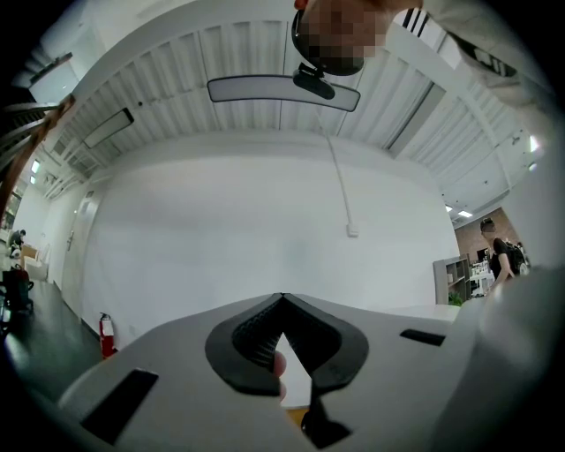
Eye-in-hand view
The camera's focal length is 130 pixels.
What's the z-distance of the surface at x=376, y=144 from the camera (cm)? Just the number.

141.6

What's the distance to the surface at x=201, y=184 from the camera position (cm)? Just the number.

104.8

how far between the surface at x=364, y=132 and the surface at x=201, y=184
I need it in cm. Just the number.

192.9

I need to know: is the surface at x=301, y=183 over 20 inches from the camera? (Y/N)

Y

